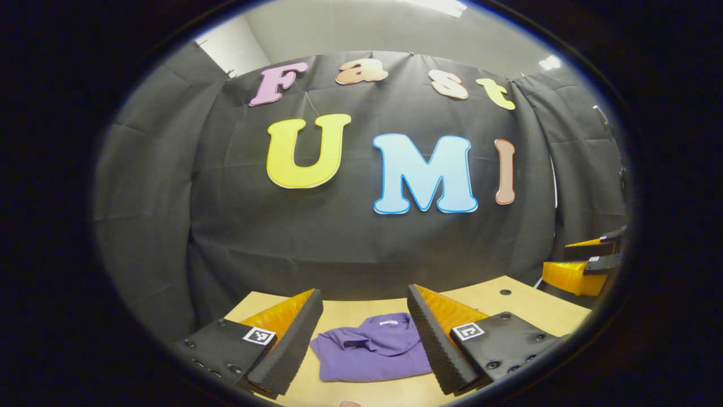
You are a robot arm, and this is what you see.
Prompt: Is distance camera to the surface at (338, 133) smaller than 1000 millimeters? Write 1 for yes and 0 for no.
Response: 1

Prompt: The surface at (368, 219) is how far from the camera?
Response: about 633 millimeters

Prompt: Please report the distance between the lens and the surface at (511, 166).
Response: about 572 millimeters

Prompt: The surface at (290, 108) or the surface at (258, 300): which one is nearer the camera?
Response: the surface at (258, 300)

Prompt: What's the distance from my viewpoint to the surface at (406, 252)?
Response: about 624 millimeters

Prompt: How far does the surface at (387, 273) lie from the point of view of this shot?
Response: about 635 millimeters

